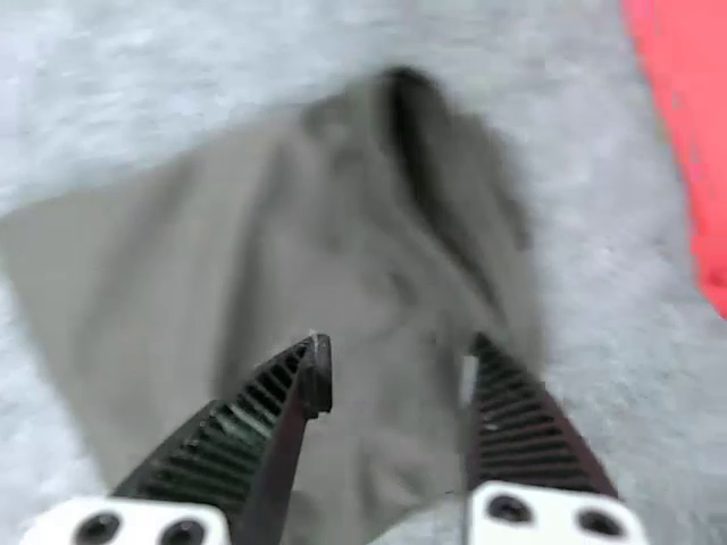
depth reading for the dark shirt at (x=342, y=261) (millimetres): 206
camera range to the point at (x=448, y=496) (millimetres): 217
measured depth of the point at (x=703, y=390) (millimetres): 224
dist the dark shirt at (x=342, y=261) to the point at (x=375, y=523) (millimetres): 110
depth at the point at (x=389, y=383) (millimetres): 210
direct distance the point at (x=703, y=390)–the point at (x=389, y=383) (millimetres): 138
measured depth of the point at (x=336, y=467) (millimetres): 212
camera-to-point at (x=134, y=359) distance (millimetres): 203
